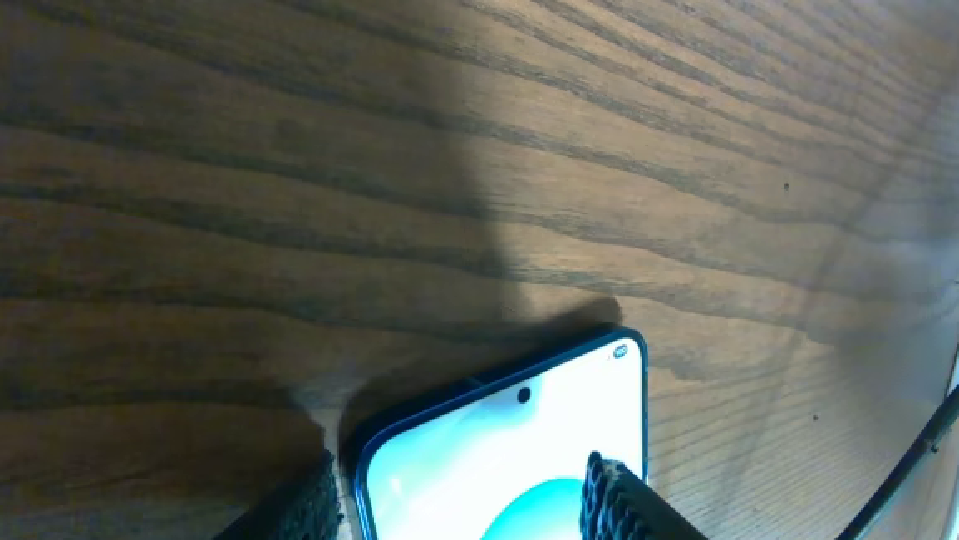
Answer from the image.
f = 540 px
- How far left or right of the fingertips is the phone, in centimeters? Just the number. Count right as positive.
= 0.2
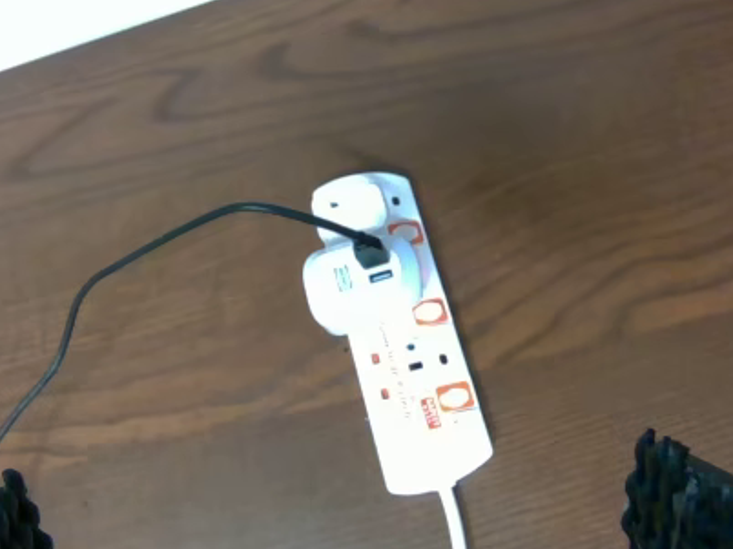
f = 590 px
- How far left or right of the fingertips is the red marking @ (427, 402), in centimeters? Just the number. Count right as positive.
= 6.4
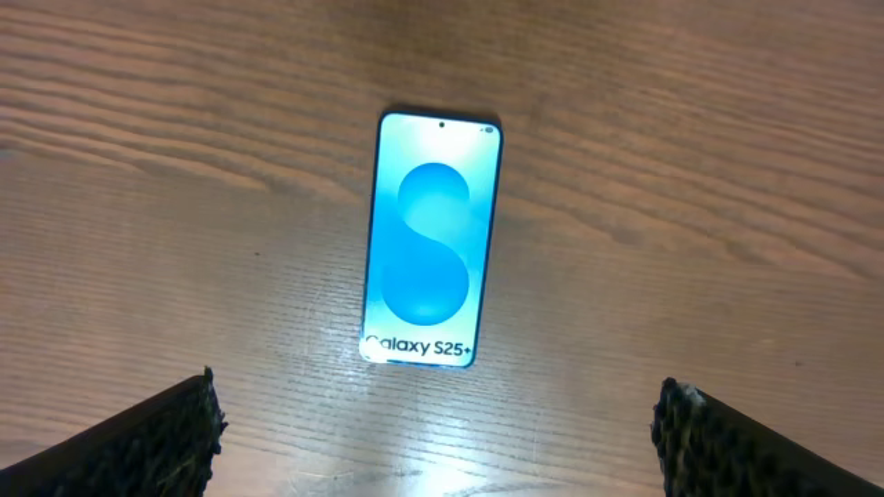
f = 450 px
- How far left or right of the fingertips is the phone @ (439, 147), in centimeters? Just the number. Use signs: + is right.
= -0.3
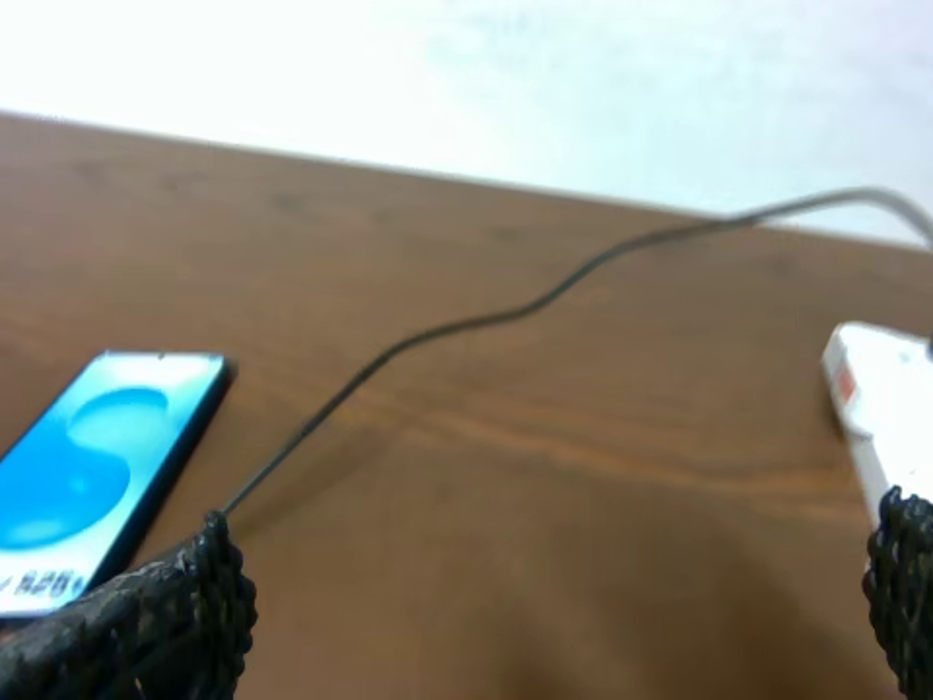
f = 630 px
- How far left or right of the fingertips is the phone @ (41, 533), in centimeters? Just the number. Use signs: + is right.
= -20.4
